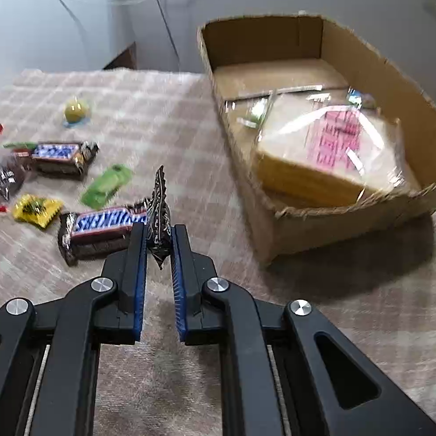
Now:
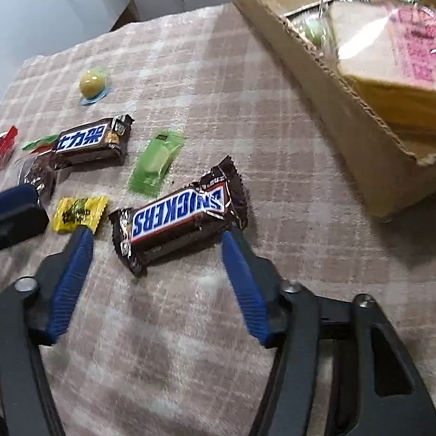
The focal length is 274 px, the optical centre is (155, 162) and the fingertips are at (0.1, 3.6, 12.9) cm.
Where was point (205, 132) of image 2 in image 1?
[150, 173]
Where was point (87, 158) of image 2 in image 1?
[55, 169]
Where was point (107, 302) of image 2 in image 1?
[40, 280]
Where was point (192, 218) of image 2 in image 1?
[120, 229]
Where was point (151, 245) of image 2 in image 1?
[85, 242]
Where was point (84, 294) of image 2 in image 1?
[24, 270]
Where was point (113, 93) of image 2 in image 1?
[89, 124]
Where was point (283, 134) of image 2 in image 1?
[208, 188]
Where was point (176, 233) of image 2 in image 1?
[106, 237]
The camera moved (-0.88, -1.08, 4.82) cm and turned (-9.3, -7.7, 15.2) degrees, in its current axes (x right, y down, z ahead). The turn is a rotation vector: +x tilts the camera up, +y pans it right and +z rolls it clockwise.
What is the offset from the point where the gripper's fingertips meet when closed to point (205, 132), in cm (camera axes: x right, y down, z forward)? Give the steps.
Match in image 1: (150, 173)
Lens distortion: small
Without the rotation = (150, 173) rotated by (9.3, 7.7, -15.2) degrees = (184, 125)
Parallax in x = 184 − 205 = -21 px
Pixels from centre = 184 − 155 = 29 px
Depth = (focal length × move right − pixels from centre × move ahead) / parallax = (274 × (-0.88) − 29 × 4.82) / (-21) = (-241.12 − 139.78) / (-21) = -380.9 / (-21) = 18.1 cm
Right of the camera = (x − centre x) × depth / focal length = (205 − 155) × 18.1 / 274 = 3.3 cm
Down from the camera = (y − centre y) × depth / focal length = (132 − 162) × 18.1 / 274 = -2.0 cm
Offset = (right, down, depth) − fingertips = (3.3, -2.0, 18.1) − (0.1, 3.6, 12.9) = (3.2, -5.6, 5.2) cm
Between the fingers? no
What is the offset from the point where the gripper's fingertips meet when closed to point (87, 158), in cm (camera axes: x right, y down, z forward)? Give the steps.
Match in image 1: (55, 169)
Lens distortion: too large to triangulate
Depth by eye ≈ 20.0 cm
Right of the camera = (x − centre x) × depth / focal length = (87 − 155) × 20.0 / 274 = -5.0 cm
Down from the camera = (y − centre y) × depth / focal length = (158 − 162) × 20.0 / 274 = -0.3 cm
Offset = (right, down, depth) − fingertips = (-5.0, -0.3, 20.0) − (0.1, 3.6, 12.9) = (-5.1, -3.9, 7.1) cm
Between the fingers? no
